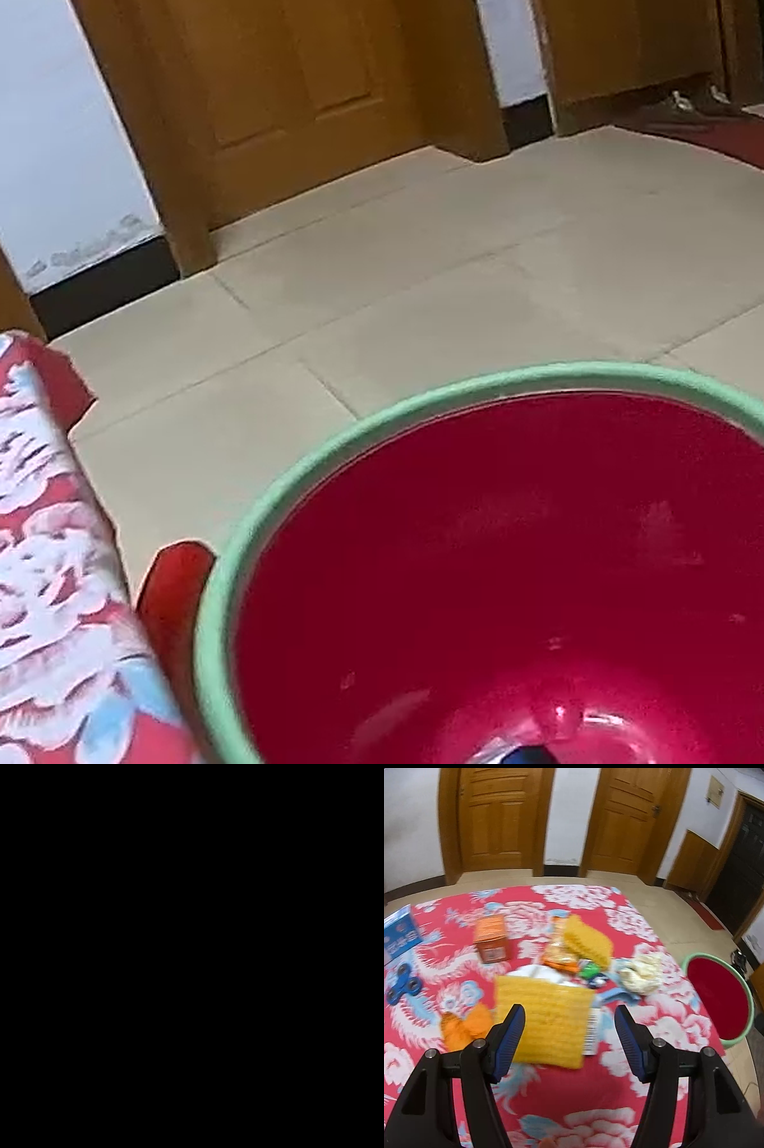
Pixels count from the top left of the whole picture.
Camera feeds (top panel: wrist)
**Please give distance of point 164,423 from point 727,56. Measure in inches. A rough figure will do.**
85in

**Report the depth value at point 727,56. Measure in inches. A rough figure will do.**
89in

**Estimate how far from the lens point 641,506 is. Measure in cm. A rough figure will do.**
36cm

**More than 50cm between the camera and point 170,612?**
No

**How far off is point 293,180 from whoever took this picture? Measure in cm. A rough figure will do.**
214cm

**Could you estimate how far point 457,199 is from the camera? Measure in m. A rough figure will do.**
1.94m

